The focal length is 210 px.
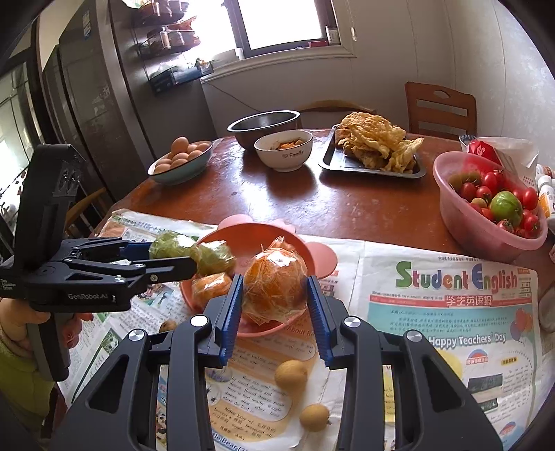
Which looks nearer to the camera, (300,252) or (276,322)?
(276,322)

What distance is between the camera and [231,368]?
160 millimetres

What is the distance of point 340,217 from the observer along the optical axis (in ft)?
0.932

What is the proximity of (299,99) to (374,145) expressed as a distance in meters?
0.933

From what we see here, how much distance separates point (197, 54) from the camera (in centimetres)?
91.1

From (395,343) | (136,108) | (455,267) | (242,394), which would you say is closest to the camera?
(395,343)

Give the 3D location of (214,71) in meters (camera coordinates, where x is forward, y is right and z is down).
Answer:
(0.986, -0.363, -0.948)

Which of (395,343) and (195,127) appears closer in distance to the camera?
(395,343)

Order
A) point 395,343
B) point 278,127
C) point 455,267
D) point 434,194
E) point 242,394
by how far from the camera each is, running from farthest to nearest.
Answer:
point 278,127 → point 434,194 → point 455,267 → point 242,394 → point 395,343

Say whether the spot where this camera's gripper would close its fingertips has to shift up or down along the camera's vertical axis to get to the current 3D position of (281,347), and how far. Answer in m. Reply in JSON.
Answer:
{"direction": "down", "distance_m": 0.070}

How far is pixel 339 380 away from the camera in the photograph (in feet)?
0.451

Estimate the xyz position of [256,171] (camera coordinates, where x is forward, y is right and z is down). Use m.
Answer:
(0.433, -0.038, -0.121)

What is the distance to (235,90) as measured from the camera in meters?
1.056

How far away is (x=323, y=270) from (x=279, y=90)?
46.17 inches

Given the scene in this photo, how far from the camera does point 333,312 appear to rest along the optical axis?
0.280 ft

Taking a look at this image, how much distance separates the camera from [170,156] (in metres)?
0.513

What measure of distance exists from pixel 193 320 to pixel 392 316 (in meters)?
0.177

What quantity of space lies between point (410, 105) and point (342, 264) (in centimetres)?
96.6

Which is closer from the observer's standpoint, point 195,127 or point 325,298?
point 325,298

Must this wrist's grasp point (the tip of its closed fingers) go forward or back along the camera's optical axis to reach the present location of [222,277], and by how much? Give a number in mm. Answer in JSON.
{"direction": "forward", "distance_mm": 71}

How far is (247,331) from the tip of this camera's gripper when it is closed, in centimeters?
7.2

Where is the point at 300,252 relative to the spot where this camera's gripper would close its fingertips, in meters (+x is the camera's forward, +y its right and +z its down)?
(0.096, 0.026, -0.012)

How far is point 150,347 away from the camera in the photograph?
0.062m

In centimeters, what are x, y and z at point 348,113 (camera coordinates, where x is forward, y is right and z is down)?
(100.4, 40.3, -63.9)

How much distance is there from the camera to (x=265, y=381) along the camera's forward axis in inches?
5.85

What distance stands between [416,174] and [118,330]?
1.668 feet

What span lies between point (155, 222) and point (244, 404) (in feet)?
1.111
